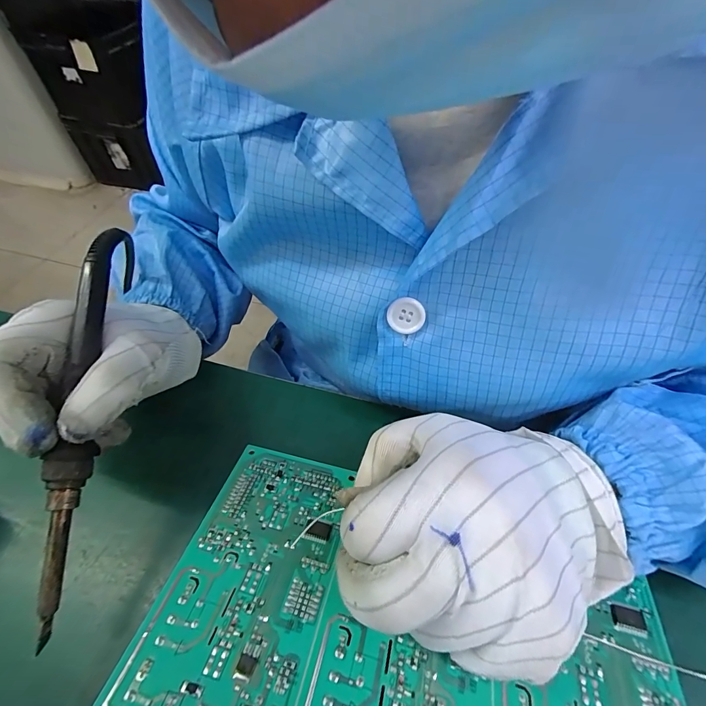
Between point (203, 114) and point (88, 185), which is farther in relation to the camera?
point (88, 185)

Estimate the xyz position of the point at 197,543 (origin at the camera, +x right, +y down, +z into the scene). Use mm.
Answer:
(-80, 99, 193)

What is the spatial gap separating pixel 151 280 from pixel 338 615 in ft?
0.821

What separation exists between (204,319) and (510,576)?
0.871 feet

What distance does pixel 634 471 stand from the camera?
0.165 metres

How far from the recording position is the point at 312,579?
0.182m

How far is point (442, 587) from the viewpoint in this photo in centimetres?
12.6

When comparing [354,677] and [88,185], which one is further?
[88,185]

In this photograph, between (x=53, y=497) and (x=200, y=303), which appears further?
(x=200, y=303)

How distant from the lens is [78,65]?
57.61 inches

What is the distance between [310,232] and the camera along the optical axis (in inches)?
7.88

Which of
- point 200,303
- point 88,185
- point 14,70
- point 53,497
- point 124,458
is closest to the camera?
point 53,497

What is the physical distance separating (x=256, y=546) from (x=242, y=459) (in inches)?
2.19

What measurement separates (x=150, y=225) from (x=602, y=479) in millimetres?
363

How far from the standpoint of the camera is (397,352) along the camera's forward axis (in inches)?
8.11

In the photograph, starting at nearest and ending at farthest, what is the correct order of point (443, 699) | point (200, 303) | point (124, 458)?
1. point (443, 699)
2. point (124, 458)
3. point (200, 303)

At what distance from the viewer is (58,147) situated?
187.6cm

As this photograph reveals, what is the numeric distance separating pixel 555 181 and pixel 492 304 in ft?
0.178

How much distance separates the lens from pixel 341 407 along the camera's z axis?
28.1cm

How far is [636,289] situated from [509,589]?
127 mm

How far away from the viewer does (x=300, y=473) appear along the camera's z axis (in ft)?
0.743

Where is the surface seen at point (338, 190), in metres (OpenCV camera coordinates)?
(-0.006, -0.074, 0.171)

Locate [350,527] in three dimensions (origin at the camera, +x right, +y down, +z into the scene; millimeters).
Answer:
(-1, 65, 139)
